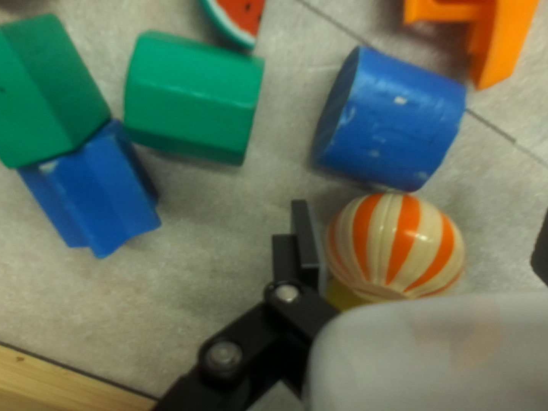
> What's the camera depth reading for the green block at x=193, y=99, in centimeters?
12.6 centimeters
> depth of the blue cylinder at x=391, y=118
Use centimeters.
13.4 centimeters
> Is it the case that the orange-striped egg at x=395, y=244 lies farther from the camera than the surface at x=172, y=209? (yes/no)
no
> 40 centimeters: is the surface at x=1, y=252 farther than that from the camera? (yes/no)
no
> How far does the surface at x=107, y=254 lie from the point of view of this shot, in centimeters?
15.5 centimeters
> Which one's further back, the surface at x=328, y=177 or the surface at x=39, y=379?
the surface at x=39, y=379
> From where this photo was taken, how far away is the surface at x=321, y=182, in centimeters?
17.9 centimeters
